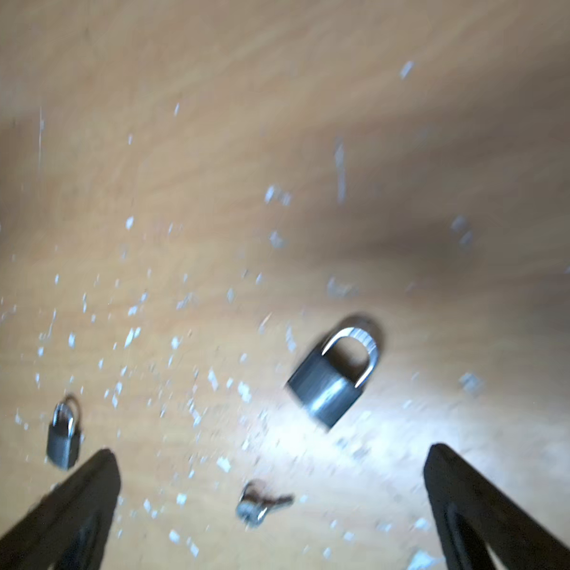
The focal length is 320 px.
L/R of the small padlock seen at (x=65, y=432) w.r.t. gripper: Left.
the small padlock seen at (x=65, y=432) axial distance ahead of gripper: 5 in.
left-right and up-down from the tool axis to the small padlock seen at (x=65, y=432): Left: 7 in and down: 6 in.
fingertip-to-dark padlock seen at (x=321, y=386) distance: 3 in.
